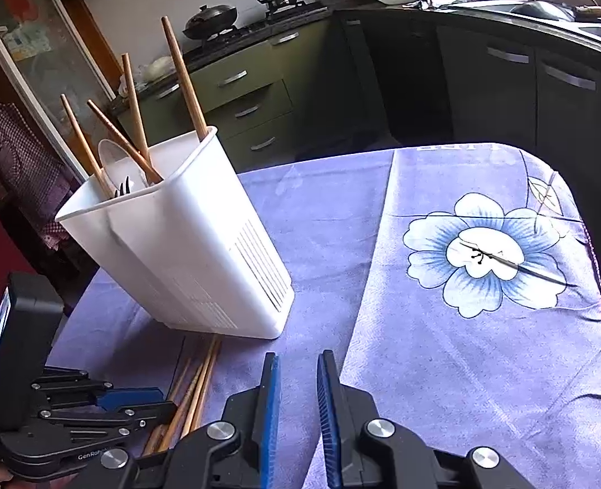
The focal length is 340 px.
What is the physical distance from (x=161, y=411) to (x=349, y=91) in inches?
73.73

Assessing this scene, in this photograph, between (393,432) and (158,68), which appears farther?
(158,68)

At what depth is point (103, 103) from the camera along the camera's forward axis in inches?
60.44

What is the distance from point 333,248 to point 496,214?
15.7 cm

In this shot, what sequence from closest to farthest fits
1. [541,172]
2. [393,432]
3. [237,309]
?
1. [393,432]
2. [237,309]
3. [541,172]

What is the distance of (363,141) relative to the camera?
1.90 meters

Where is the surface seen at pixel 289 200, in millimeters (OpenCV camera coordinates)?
(-12, -51, 398)

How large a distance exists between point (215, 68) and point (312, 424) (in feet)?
5.39

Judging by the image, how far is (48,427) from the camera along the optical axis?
0.446 ft

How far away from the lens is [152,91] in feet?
5.07

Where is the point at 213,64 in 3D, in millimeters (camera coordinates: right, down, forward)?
(-408, -873, 1452)

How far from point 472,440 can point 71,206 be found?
328 mm

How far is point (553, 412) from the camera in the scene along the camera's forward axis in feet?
0.49

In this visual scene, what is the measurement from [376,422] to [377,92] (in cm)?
174.6

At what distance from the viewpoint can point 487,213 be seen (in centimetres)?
28.2

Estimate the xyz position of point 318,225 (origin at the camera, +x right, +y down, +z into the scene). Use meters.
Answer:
(0.018, -0.019, 0.347)

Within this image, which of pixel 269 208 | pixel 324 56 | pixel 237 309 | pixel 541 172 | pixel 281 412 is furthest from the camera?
pixel 324 56

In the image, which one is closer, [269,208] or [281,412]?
[281,412]

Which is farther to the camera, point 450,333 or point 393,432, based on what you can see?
point 450,333

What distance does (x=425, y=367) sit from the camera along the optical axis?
0.673 feet

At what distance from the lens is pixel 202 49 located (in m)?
1.68

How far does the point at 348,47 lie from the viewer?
1.59 m

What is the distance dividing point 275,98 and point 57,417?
1796 mm
